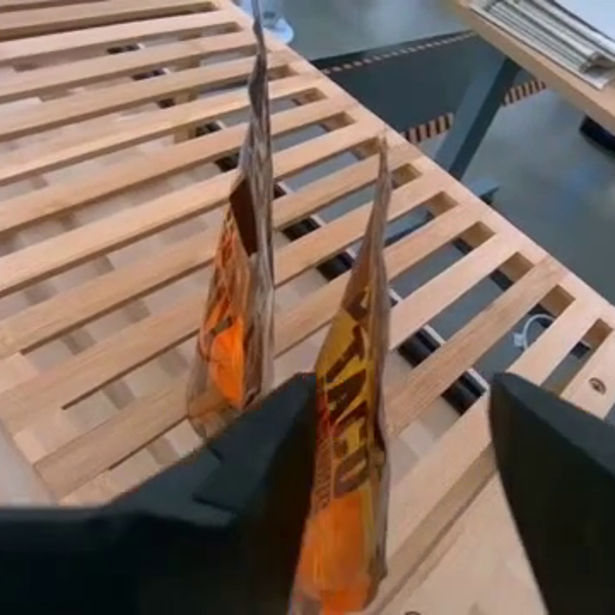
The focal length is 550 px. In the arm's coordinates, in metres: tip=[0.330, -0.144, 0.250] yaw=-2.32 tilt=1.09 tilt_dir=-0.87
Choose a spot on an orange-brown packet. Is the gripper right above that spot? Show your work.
Orange-brown packet: pixel (351, 383)
Where the gripper would land: (322, 543)
Error right in the picture ~ -0.013 m (measured in the arm's xy plane; from this camera angle, the point appears right of the landing spot)
Error up in the picture ~ 0.000 m
Picture right, in the arm's axes = (cos(yaw), sin(yaw)) = (cos(-2.32), sin(-2.32)) = (-0.681, -0.732)
Picture up, in the arm's axes = (-sin(yaw), cos(yaw)) = (0.732, -0.681)
Move = error right * picture right + error up * picture up = -0.013 * (-0.681, -0.732) + 0.000 * (0.732, -0.681) = (0.009, 0.010) m
Goal = tip + move = (0.330, -0.144) + (0.009, 0.010) = (0.339, -0.134) m
Length of the move = sqrt(0.009**2 + 0.010**2) = 0.013 m
Lined up (within 0.02 m)? 0.013 < 0.02, so yes
